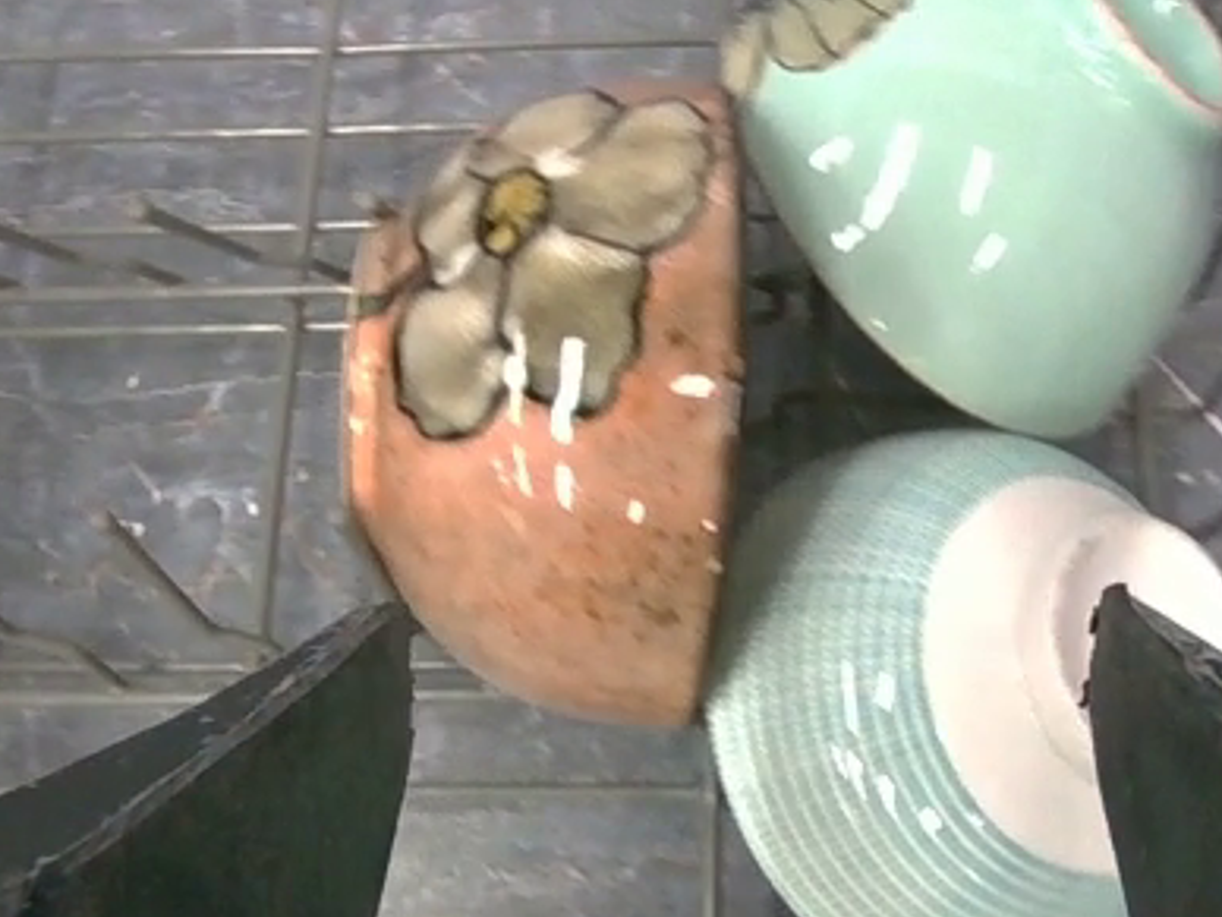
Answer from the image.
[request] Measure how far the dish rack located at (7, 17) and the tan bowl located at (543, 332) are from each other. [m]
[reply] 0.305 m
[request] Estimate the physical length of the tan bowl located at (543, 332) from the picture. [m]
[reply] 0.108 m
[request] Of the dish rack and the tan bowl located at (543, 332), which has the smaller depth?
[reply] The tan bowl
